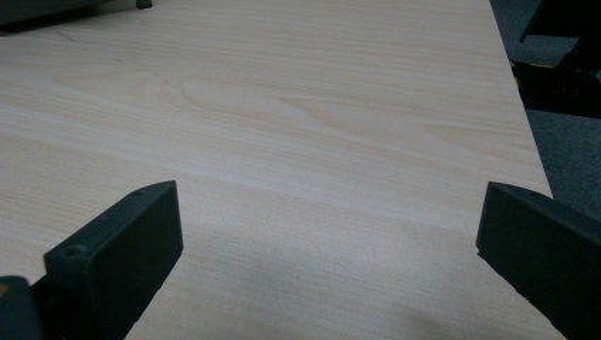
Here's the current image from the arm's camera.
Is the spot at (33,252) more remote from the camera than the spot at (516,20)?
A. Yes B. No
B. No

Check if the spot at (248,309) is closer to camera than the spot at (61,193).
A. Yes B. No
A. Yes

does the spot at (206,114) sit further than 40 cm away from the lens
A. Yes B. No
B. No

